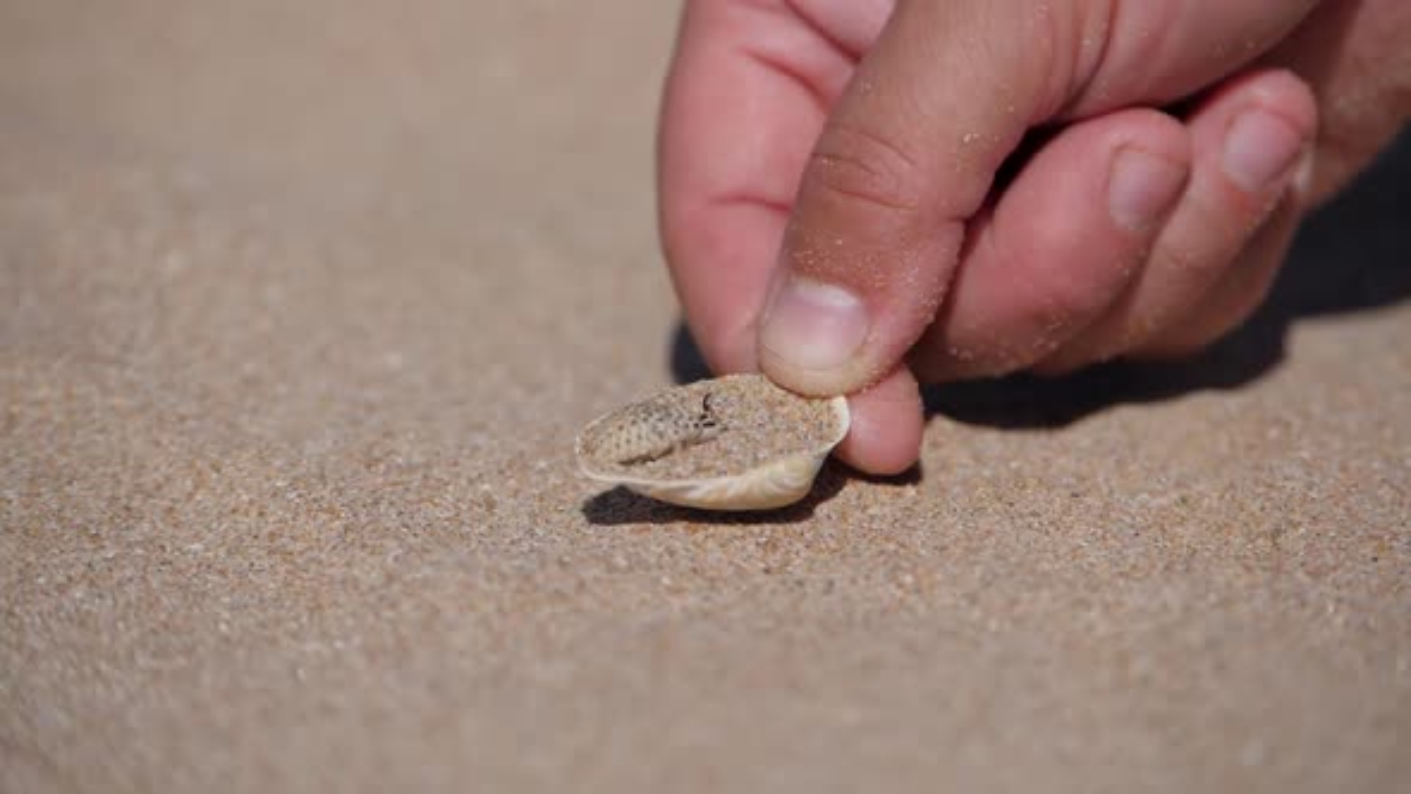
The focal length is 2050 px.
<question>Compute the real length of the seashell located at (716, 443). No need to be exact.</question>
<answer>4 cm</answer>
